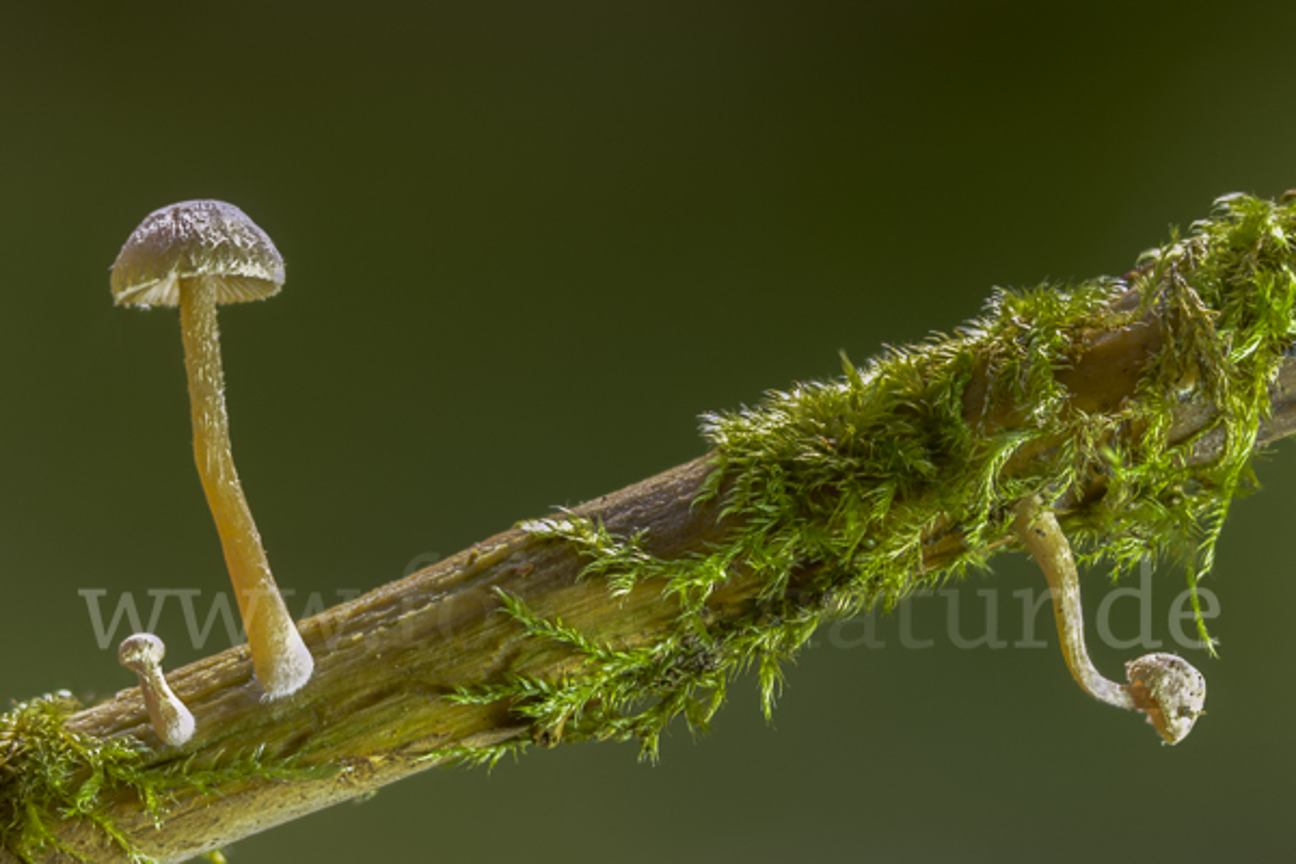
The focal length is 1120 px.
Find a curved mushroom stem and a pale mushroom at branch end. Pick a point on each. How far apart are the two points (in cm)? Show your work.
Curved mushroom stem: at (232, 502), depth ≈ 6.7 cm
Pale mushroom at branch end: at (1143, 672), depth ≈ 6.8 cm
Gap across the image ≈ 5.6 cm
Depth gap = 6.8 - 6.7 = 0.1 cm
Total distance = sqrt(gap across the image^2 + depth gap^2) = sqrt(5.6^2 + 0.1^2) = 5.6 cm
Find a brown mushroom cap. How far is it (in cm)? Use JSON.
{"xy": [195, 255], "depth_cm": 6.0}
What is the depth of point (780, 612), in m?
0.067
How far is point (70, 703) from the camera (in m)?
0.069
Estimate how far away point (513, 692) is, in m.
0.066
